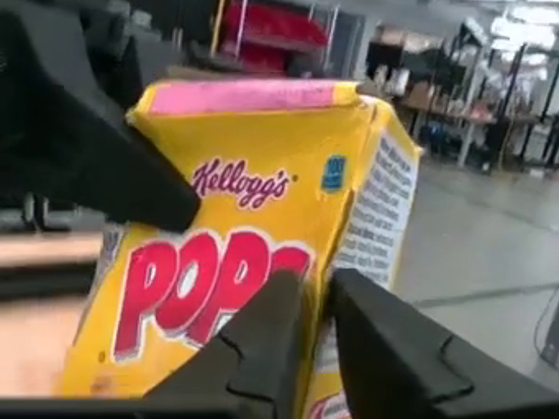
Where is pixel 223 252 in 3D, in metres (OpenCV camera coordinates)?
(-0.014, 0.011, 0.129)

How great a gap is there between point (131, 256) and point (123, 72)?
7.8cm

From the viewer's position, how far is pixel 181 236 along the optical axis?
0.456 feet

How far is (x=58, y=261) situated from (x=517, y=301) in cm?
314.7

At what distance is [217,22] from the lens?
4.78 metres

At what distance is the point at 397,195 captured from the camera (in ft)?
0.44

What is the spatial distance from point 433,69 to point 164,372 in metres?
6.18

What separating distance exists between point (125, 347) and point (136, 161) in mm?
50

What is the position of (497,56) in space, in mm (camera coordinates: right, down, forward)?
(2394, -1689, 5874)

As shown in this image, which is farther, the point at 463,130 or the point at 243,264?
the point at 463,130

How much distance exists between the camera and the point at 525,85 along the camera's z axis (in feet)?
19.46

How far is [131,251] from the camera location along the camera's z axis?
14.5 cm

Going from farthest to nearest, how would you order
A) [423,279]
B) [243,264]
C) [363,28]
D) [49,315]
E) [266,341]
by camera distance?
[363,28] > [423,279] > [49,315] > [243,264] > [266,341]

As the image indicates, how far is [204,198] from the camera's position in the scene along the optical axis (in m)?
0.14

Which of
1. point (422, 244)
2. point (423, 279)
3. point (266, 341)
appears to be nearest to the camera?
point (266, 341)

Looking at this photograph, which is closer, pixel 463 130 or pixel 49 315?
pixel 49 315

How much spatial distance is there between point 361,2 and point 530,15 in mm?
1836

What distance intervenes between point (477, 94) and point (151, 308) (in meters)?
6.40

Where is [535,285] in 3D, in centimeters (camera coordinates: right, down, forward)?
(166.7, 49.8, 352.3)

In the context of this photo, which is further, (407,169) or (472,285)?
(472,285)

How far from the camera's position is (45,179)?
161 millimetres

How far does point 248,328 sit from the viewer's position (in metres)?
0.08

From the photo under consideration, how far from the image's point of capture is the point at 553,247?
4407mm
